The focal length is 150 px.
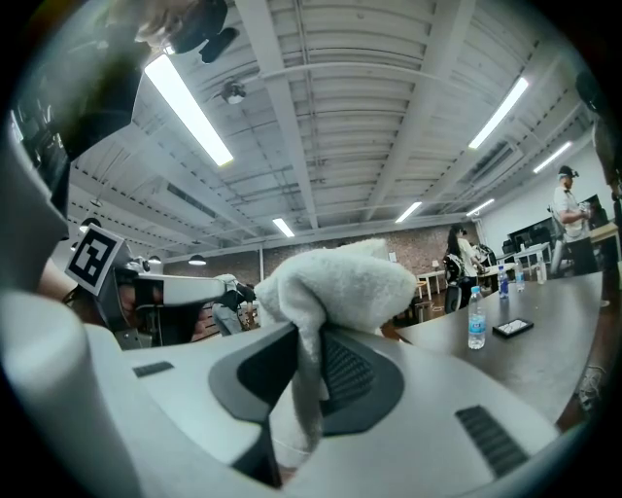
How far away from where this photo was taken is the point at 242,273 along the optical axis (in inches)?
192.43

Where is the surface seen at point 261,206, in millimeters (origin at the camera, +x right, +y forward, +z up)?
(-1288, 3625, 1052)

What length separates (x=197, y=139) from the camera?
1071mm

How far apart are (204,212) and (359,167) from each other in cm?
342.4

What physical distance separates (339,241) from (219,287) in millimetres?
4821

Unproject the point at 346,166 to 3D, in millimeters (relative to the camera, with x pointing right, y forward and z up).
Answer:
(663, 2561, 1536)

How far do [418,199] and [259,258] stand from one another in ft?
18.396

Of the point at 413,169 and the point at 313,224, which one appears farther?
the point at 313,224

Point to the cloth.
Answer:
(335, 293)

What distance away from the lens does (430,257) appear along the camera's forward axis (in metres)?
4.399

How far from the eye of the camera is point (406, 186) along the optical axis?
330.6 centimetres

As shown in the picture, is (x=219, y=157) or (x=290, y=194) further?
(x=290, y=194)

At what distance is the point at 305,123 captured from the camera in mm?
1624

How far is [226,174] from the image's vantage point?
229.9 cm

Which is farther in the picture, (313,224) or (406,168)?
(313,224)

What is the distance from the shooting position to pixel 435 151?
2045 millimetres

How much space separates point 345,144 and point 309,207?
1554 mm

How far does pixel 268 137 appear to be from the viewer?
69.46 inches
